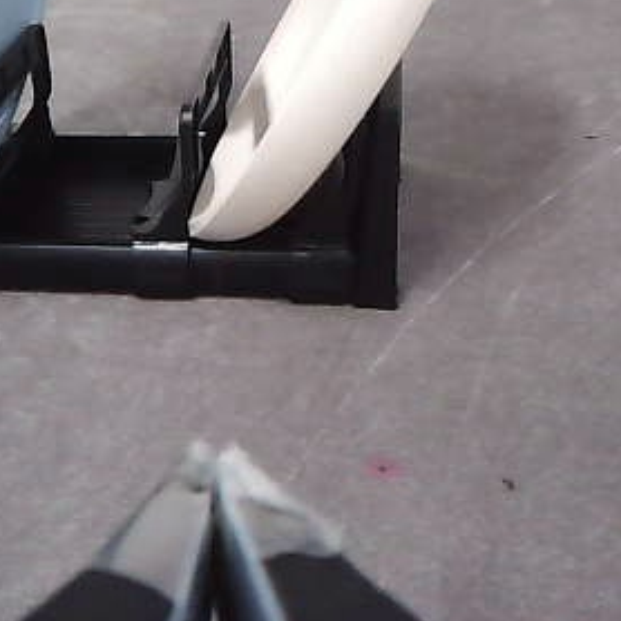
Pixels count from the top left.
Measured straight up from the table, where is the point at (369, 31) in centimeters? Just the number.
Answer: 11.7
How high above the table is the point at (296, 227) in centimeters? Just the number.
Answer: 2.0
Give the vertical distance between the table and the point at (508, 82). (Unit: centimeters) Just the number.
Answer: 0.0
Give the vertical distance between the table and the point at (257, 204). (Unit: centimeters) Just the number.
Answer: 5.1
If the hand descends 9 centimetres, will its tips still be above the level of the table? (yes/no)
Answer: yes
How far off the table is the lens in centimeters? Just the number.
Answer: 21.8
